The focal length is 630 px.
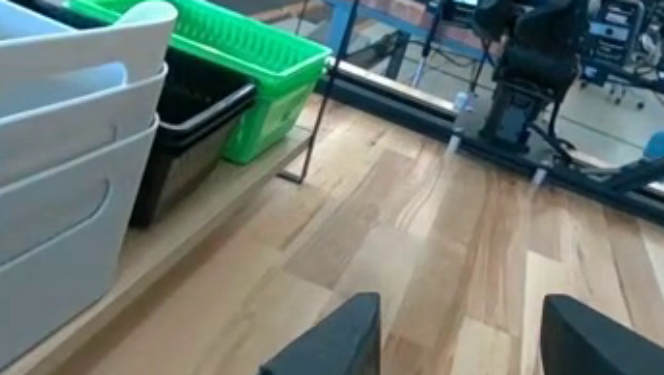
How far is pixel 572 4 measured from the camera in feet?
1.787

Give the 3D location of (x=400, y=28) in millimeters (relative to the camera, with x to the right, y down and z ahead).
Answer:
(208, -471, 1863)

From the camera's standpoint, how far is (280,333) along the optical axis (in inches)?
14.16

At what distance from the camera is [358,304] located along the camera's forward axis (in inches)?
3.91

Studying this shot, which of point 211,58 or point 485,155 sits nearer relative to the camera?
point 211,58

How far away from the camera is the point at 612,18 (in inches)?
21.86

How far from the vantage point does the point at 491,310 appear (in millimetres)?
439

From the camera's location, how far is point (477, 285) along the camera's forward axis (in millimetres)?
465

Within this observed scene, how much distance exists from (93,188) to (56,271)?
32mm

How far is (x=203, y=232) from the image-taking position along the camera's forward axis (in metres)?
0.364

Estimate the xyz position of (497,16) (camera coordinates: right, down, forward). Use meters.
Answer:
(0.163, -0.168, 0.604)

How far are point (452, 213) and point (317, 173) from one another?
129 mm

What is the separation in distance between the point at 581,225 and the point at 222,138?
0.416m

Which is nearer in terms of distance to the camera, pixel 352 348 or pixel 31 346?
pixel 352 348

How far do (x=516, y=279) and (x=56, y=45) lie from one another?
391 millimetres

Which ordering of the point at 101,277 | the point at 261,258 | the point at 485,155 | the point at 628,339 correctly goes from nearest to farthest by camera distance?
the point at 628,339
the point at 101,277
the point at 261,258
the point at 485,155

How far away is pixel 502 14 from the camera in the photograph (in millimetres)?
602

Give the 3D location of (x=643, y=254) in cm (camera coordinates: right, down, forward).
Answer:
(31.9, 6.8, 60.2)

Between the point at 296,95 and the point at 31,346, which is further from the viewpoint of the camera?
the point at 296,95

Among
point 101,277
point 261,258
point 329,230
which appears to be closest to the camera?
point 101,277

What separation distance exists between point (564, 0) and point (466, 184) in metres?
0.202

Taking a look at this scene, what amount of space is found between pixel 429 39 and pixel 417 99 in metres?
1.038

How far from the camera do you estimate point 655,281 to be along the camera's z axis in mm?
551
